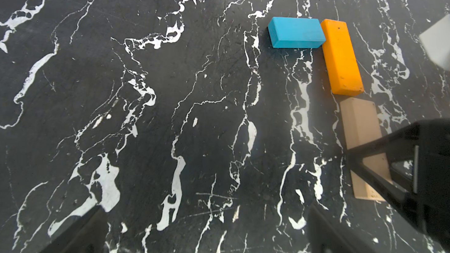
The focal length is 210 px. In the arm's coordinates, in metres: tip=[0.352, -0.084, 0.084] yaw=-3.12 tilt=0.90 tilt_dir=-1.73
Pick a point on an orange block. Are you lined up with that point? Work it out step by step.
Orange block: pixel (337, 63)
Going straight down, the gripper lands at: (187, 207)
Offset right in the image ~ 0.158 m
Offset up in the image ~ 0.132 m
Image right, in the arm's axes = (cos(yaw), sin(yaw)) = (cos(-3.12), sin(-3.12)) = (-1.000, -0.022)
Image up, in the arm's axes = (-sin(yaw), cos(yaw)) = (0.022, -1.000)
Move = offset right * image right + offset up * image up = 0.158 * (-1.000, -0.022) + 0.132 * (0.022, -1.000) = (-0.155, -0.135) m
New position = tip + move = (0.352, -0.084) + (-0.155, -0.135) = (0.197, -0.219) m
Distance to move = sqrt((-0.155)**2 + (-0.135)**2) = 0.206 m
Lined up (within 0.02 m)? 0.206 >= 0.02, so no
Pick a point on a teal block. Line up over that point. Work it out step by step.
Teal block: pixel (295, 33)
Going straight down, the gripper lands at: (187, 207)
Offset right in the image ~ 0.113 m
Offset up in the image ~ 0.162 m
Image right, in the arm's axes = (cos(yaw), sin(yaw)) = (cos(-3.12), sin(-3.12)) = (-1.000, -0.022)
Image up, in the arm's axes = (-sin(yaw), cos(yaw)) = (0.022, -1.000)
Move = offset right * image right + offset up * image up = 0.113 * (-1.000, -0.022) + 0.162 * (0.022, -1.000) = (-0.109, -0.164) m
New position = tip + move = (0.352, -0.084) + (-0.109, -0.164) = (0.243, -0.248) m
Distance to move = sqrt((-0.109)**2 + (-0.164)**2) = 0.197 m
Lined up before the move (within 0.02 m)? 0.197 >= 0.02, so no
